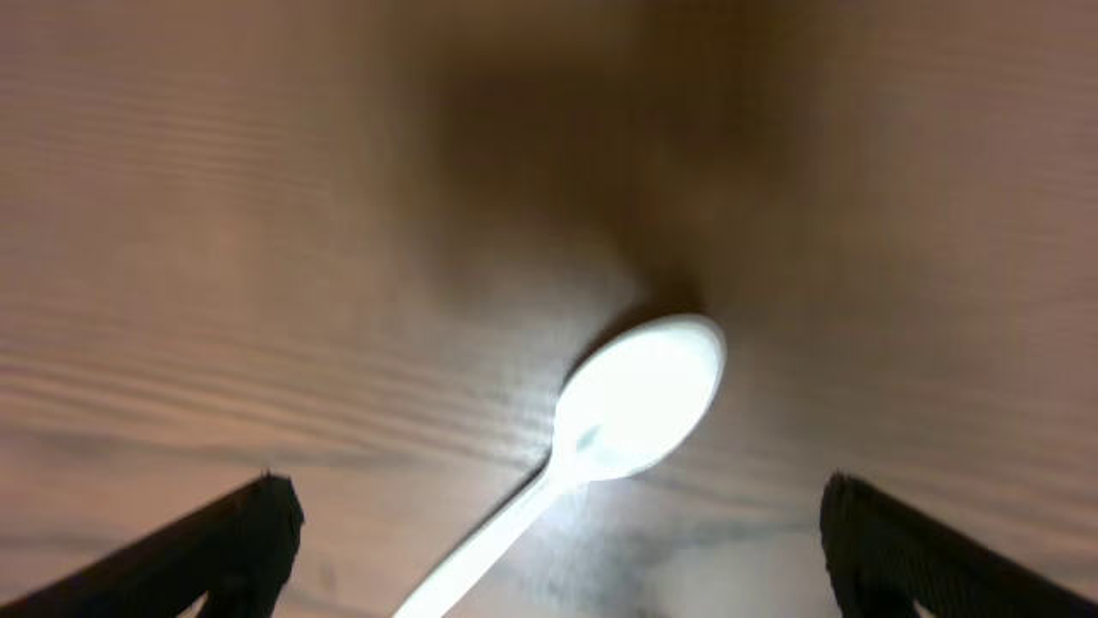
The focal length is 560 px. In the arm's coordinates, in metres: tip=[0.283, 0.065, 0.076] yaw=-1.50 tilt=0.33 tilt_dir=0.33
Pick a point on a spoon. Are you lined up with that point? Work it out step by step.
Spoon: pixel (639, 392)
Spot straight below the gripper: (574, 381)
Offset right in the image ≈ 0.021 m
Offset up in the image ≈ -0.002 m
Image right, in the arm's axes = (cos(yaw), sin(yaw)) = (cos(-1.50), sin(-1.50)) = (0.071, -0.997)
Image up, in the arm's axes = (-sin(yaw), cos(yaw)) = (0.997, 0.071)
Move = offset right × image right + offset up × image up = 0.021 × (0.071, -0.997) + (-0.002) × (0.997, 0.071) = (-0.001, -0.021) m
New position = tip + move = (0.283, 0.065) + (-0.001, -0.021) = (0.282, 0.044) m
Distance to move = √((-0.001)² + (-0.021)²) = 0.021 m
Lined up (within 0.02 m)? 0.021 ≥ 0.02, so no
